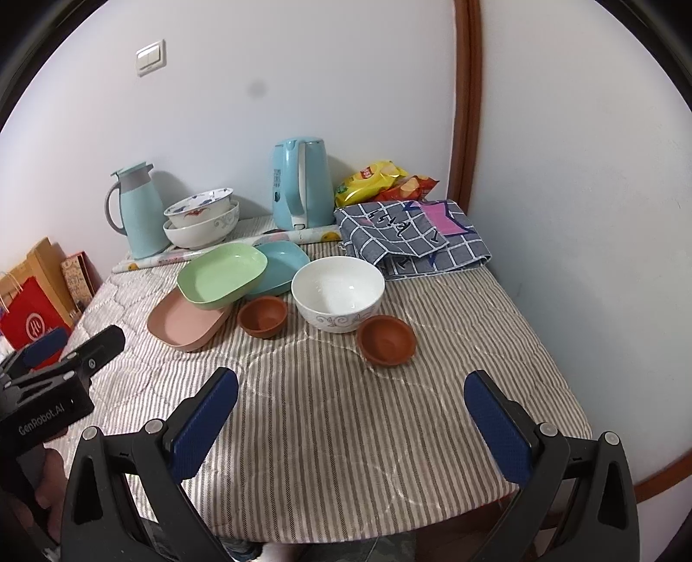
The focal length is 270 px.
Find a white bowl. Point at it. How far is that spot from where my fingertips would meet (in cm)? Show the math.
Where the fingertips would meet: pixel (353, 367), depth ≈ 12.9 cm
White bowl: pixel (337, 291), depth ≈ 38.6 cm
Forward = object depth − fingertip depth = 38.6 − 12.9 = 25.7 cm
Right of the fingertips ≈ -2.2 cm
Down from the fingertips ≈ -4.0 cm
Straight-line distance = √(forward² + right² + down²) = √(25.7² + (-2.2)² + (-4.0)²) = 26.1 cm
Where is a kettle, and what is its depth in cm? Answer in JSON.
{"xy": [301, 211], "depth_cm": 50.4}
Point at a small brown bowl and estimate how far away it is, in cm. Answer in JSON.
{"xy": [388, 342], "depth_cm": 33.2}
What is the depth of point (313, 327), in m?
0.36
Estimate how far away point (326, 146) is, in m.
0.59
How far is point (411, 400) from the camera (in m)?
0.28
